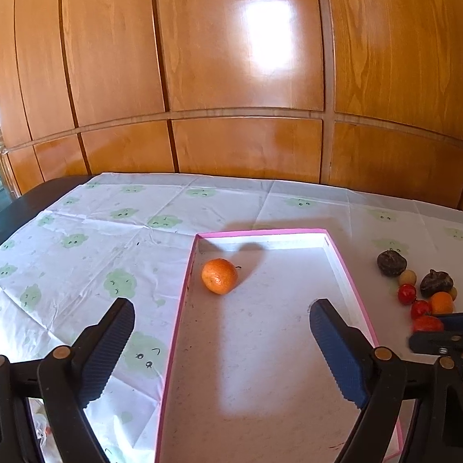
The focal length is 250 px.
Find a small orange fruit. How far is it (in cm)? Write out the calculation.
Position in the image: (217, 274)
Endpoints: (206, 262), (232, 288)
Size in the image = sqrt((232 - 206)**2 + (288 - 262)**2) = 37 px
Physical size ~ 4.1 cm
Distance from the camera = focal length * physical size / size in the image = 250 * 4.1 / 37 = 27.7 cm
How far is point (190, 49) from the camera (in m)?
0.460
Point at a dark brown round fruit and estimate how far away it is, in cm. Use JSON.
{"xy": [391, 263], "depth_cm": 28.2}
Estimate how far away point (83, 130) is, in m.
0.695
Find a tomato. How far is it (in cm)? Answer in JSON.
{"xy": [405, 291], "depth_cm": 24.1}
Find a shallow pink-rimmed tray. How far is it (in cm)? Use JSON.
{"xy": [254, 402], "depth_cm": 18.0}
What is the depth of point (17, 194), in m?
1.129
